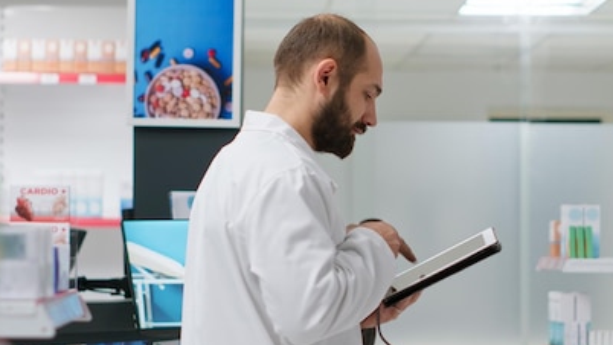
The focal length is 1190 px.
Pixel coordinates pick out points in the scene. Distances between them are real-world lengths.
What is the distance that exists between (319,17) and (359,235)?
0.44 meters

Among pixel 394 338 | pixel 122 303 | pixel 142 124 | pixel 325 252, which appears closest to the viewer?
pixel 325 252

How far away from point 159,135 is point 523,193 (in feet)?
8.51

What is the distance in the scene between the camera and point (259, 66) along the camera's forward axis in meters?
6.53

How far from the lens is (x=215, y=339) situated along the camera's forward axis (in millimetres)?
2190

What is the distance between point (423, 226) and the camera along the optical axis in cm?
652

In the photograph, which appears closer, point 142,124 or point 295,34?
point 295,34

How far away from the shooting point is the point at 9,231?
5.05 ft

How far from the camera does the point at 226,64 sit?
4663mm

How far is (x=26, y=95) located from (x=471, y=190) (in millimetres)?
2648

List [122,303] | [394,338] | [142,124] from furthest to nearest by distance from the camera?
[394,338] → [142,124] → [122,303]

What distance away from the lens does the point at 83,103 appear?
702 cm

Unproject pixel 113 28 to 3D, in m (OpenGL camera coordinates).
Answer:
(-1.14, 0.85, -7.08)

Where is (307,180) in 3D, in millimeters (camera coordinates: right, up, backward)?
(1, -15, -2099)

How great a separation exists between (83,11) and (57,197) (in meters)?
3.96

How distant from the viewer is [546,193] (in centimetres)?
653

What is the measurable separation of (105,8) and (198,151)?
2.71 m

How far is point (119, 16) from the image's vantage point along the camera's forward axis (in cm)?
711

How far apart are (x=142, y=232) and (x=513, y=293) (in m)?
3.73

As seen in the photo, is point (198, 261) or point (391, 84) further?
point (391, 84)

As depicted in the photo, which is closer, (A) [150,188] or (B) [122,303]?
(B) [122,303]

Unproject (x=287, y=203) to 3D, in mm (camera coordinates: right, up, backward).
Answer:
(-33, -54, -2057)

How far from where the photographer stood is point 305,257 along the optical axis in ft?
6.62
